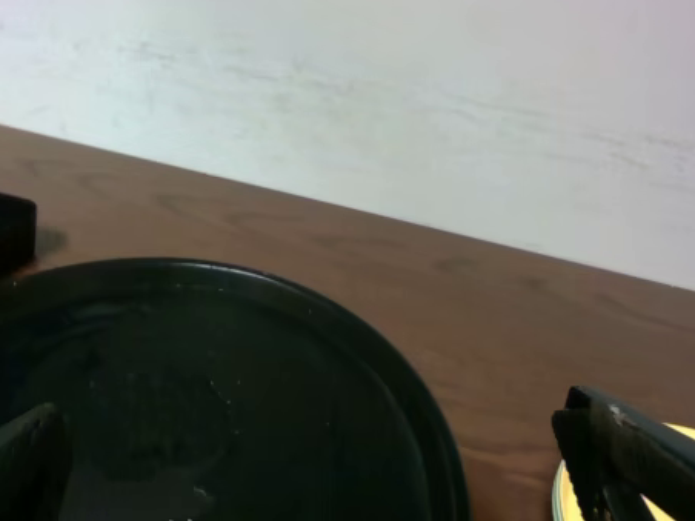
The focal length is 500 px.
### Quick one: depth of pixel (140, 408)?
about 290 millimetres

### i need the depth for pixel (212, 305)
about 383 millimetres

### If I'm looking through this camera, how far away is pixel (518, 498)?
about 296 millimetres

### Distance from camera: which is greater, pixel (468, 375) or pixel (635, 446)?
pixel (468, 375)

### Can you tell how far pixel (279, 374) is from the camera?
about 336 millimetres

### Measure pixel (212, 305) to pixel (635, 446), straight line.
about 339 millimetres

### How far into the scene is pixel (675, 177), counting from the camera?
about 528 millimetres

